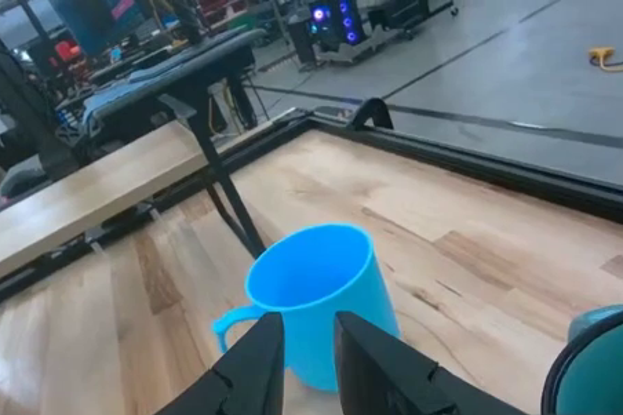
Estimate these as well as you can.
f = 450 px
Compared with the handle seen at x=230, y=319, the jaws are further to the right in the image.
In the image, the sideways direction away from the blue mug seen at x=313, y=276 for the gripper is left.
